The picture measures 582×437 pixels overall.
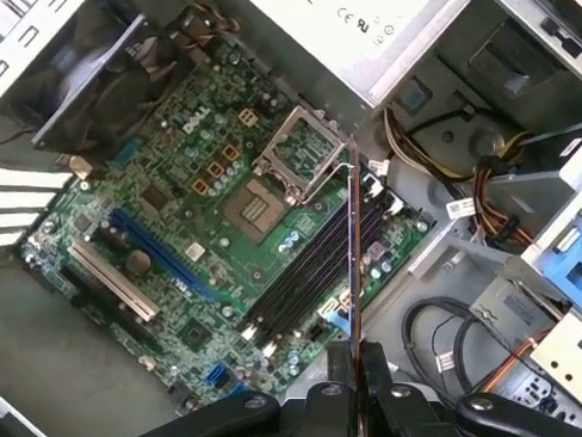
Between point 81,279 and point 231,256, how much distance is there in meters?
0.12

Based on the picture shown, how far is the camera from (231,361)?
15.45 inches

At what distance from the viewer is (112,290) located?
0.39 m

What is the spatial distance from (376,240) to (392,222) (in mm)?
20

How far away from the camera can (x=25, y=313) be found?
357mm

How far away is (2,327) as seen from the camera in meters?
0.33

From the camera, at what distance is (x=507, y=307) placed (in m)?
0.33

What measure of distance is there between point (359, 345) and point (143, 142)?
0.29 metres

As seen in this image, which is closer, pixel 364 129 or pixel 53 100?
pixel 53 100

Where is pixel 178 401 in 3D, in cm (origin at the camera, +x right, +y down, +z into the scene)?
(-9.0, 14.8, 38.7)

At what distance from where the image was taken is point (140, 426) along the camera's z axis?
0.34m

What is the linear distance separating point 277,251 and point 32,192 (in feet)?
0.62

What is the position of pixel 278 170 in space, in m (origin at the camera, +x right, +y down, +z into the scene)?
(-0.010, -0.039, 0.378)

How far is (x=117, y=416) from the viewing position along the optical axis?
334mm

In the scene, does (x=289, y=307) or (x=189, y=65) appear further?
(x=289, y=307)

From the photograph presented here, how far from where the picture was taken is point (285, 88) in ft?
1.25

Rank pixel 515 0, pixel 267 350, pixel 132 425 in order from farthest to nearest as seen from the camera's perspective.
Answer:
pixel 267 350 → pixel 132 425 → pixel 515 0

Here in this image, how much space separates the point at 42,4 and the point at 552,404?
419 mm

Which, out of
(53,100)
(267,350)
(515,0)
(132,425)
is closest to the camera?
(515,0)

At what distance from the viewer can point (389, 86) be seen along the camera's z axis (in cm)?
23.6

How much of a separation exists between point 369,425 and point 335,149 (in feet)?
0.84

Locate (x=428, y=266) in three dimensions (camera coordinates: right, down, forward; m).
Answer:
(0.114, 0.040, 0.383)

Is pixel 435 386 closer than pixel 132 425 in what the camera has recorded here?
No
